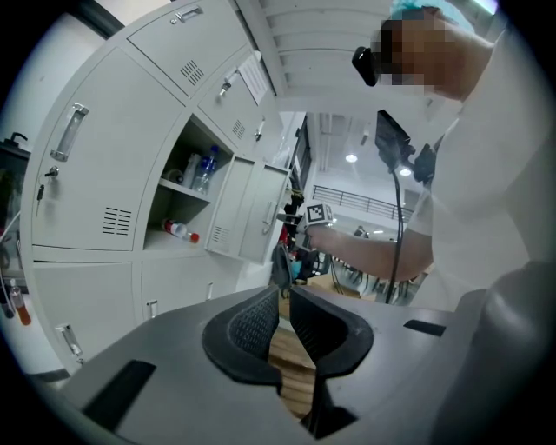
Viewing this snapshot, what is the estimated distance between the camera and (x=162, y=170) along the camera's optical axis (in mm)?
272

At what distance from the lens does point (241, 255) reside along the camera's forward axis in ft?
1.709

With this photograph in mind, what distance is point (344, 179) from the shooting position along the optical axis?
19.395 ft

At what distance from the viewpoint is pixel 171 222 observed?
0.514 m

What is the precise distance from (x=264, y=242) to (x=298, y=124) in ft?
9.000

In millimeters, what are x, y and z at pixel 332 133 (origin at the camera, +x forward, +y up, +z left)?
(4078, 3213, -1874)

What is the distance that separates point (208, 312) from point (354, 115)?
75.84 inches

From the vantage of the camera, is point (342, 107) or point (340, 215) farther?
point (340, 215)

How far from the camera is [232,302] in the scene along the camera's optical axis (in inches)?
2.96

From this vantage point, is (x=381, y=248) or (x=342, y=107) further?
(x=342, y=107)

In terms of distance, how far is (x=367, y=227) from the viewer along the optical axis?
5.467m

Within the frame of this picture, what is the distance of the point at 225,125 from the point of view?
418mm

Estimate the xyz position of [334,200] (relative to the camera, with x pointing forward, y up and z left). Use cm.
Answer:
(598.5, 103.3, -259.1)

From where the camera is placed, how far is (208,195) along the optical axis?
55.2 cm

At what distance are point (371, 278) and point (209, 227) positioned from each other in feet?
11.646

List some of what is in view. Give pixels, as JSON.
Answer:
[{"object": "lockers", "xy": [88, 200]}]

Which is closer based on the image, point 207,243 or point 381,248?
point 381,248

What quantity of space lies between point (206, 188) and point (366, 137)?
5.242 meters
